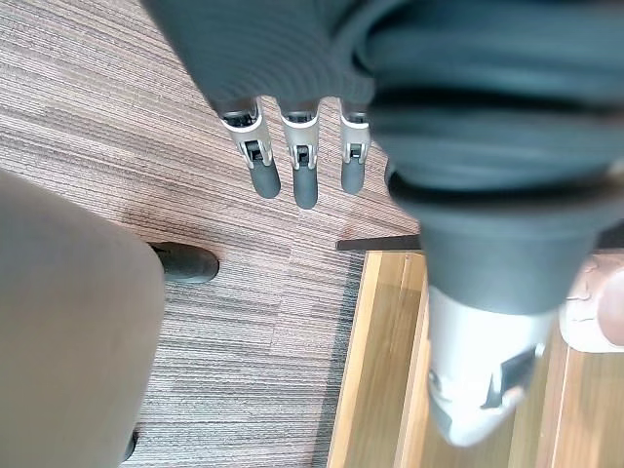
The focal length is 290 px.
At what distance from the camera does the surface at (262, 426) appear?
Approx. 57.3 centimeters
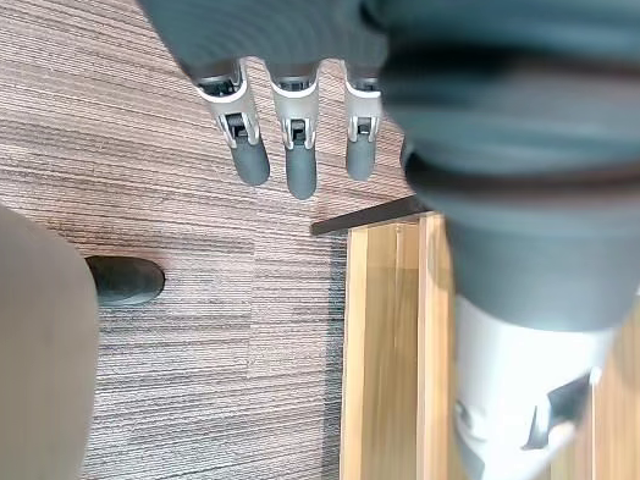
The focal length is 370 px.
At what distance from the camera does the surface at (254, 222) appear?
Approx. 59.5 centimeters
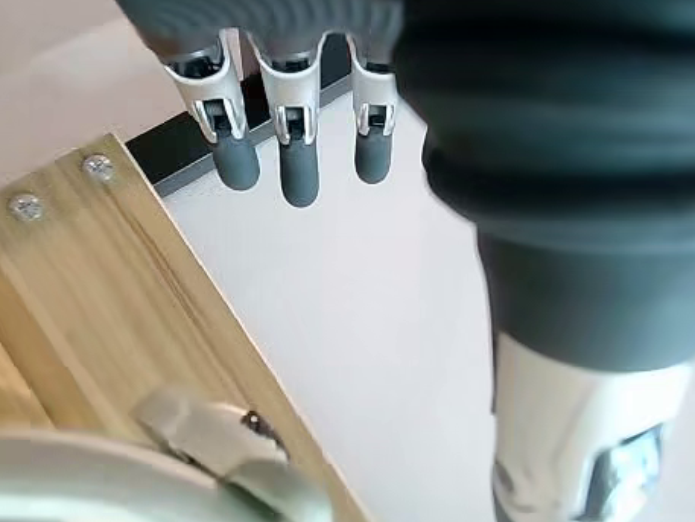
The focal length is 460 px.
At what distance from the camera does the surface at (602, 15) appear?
Approx. 4.1 centimeters
